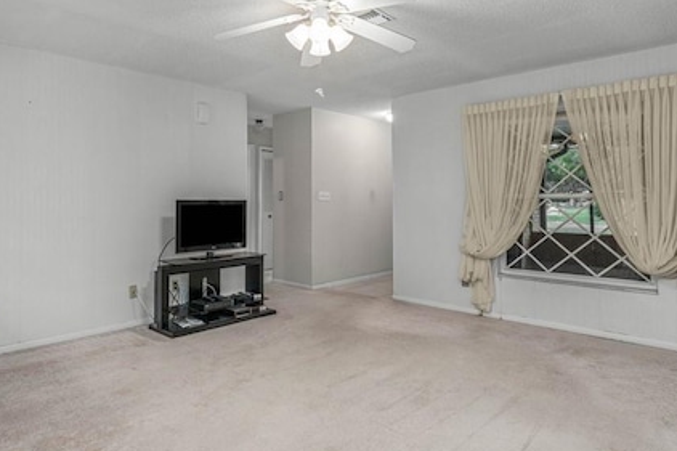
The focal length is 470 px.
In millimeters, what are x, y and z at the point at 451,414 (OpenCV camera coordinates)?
(601, 997, 2560)

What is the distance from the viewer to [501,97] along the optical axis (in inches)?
178

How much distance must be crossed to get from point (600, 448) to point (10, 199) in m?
4.16

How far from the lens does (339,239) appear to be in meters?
6.46

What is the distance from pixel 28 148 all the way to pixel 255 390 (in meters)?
2.64

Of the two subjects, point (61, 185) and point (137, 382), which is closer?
point (137, 382)

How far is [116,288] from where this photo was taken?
4261 millimetres

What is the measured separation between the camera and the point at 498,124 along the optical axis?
4.45 m

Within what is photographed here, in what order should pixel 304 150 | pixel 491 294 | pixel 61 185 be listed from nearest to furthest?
pixel 61 185
pixel 491 294
pixel 304 150

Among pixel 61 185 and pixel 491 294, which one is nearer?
pixel 61 185

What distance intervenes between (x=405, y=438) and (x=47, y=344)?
3036 millimetres

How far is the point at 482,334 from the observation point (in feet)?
13.4

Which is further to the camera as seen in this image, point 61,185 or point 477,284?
point 477,284

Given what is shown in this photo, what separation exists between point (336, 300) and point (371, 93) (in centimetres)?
237

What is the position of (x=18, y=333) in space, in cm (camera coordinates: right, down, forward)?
(-246, 82, 371)

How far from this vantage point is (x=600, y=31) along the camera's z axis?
326cm

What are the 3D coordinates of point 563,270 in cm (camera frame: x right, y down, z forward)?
(204, 40, 428)

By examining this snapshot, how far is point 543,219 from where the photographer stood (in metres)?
4.38

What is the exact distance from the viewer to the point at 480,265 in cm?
465

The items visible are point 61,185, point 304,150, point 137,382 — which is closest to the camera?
point 137,382

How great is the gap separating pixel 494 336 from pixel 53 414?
3.18 meters

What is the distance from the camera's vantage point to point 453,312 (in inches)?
192

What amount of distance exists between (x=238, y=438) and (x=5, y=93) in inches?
124
